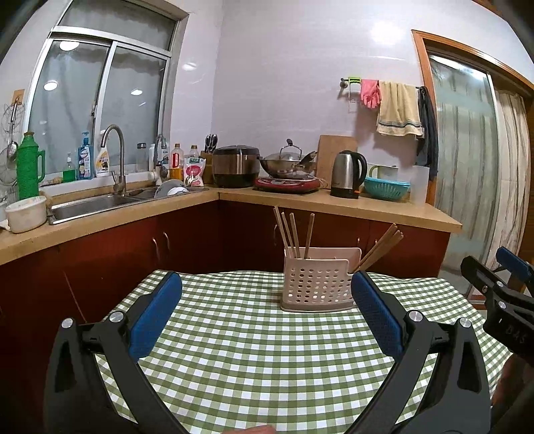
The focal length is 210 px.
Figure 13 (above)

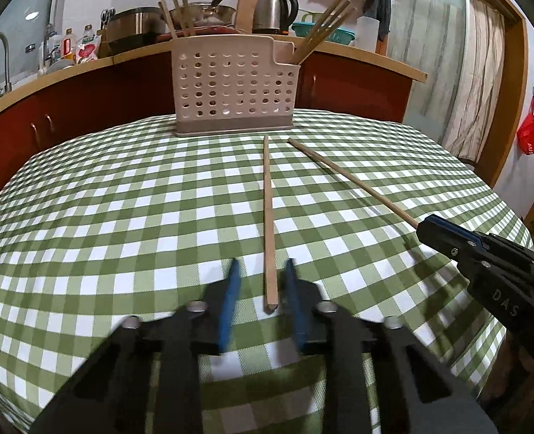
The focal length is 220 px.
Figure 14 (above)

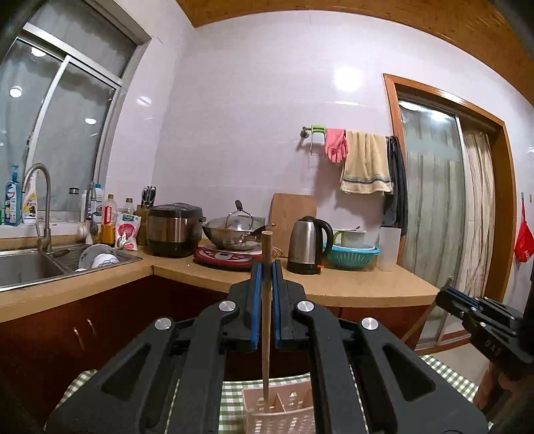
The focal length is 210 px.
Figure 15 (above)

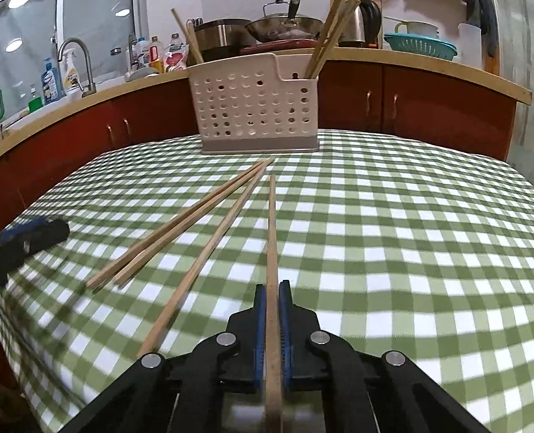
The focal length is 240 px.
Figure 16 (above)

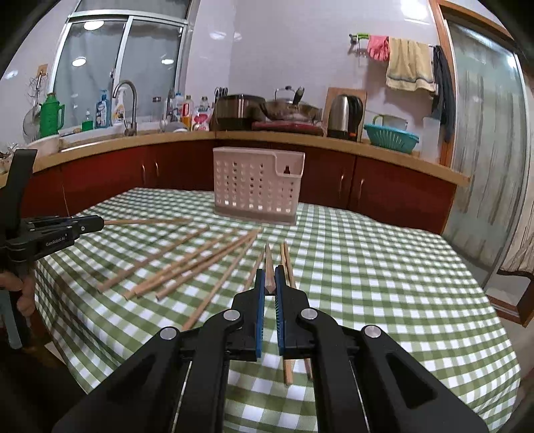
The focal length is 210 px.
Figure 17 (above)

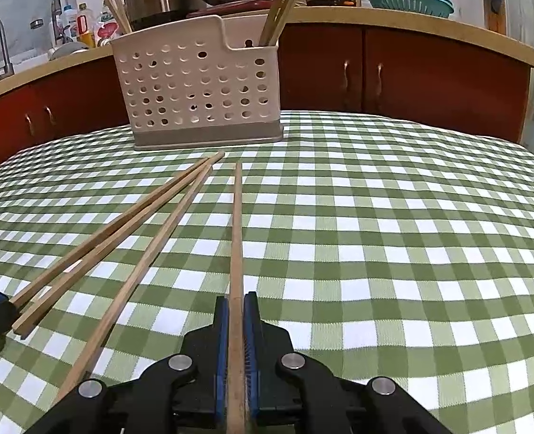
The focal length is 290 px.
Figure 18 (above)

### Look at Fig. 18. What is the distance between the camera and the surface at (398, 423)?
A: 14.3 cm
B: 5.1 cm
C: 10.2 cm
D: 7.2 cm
B

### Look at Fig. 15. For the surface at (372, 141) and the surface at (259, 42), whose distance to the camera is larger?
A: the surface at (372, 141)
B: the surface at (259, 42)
B

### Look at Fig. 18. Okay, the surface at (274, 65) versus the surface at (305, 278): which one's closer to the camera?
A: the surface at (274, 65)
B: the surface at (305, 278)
B

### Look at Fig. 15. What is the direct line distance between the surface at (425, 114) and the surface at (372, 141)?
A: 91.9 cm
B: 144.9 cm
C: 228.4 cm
A

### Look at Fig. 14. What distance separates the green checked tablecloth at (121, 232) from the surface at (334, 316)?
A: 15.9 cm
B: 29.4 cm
A

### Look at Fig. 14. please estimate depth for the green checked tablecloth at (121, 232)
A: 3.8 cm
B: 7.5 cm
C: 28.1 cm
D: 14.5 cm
D

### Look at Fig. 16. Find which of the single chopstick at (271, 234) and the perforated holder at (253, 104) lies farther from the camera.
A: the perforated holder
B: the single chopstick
A

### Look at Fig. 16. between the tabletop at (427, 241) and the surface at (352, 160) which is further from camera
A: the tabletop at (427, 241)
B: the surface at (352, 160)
B

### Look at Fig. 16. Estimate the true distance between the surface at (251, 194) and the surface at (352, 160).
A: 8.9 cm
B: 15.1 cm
B

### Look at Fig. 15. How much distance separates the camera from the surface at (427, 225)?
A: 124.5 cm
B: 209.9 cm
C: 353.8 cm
A

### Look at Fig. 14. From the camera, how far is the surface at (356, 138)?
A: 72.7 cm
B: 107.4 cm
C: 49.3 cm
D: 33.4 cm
D

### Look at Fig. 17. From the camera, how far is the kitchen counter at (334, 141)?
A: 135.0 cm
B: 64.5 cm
B

